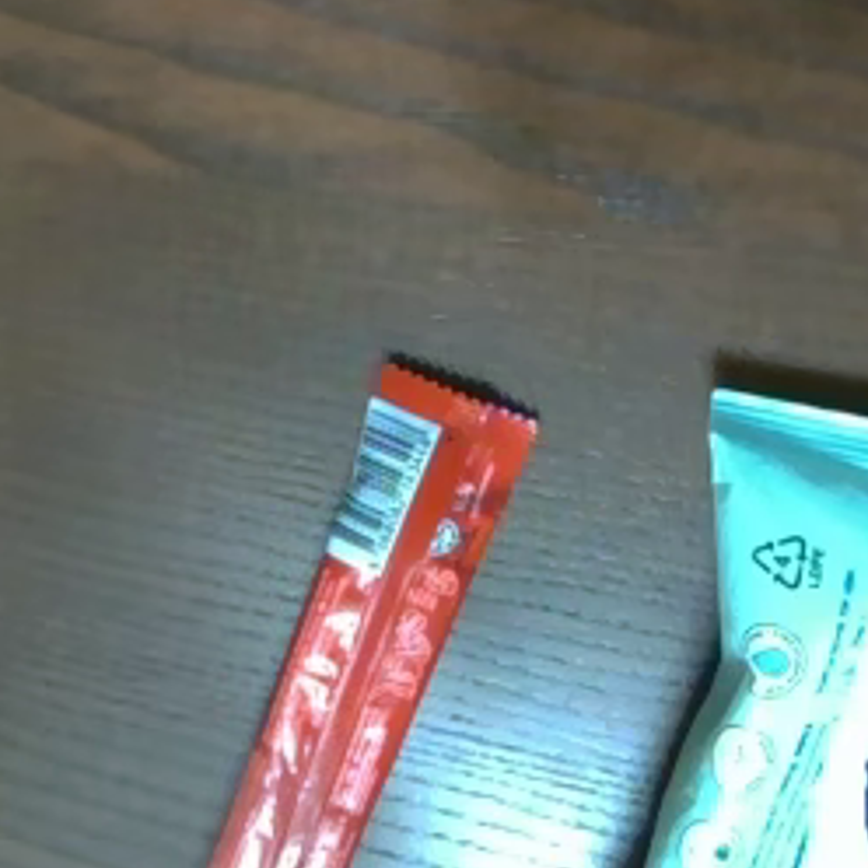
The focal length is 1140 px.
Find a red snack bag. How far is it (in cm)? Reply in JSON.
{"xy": [446, 435], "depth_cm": 22.7}
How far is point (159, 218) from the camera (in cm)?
24.0
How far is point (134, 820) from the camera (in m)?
0.254
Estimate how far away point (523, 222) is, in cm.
22.6
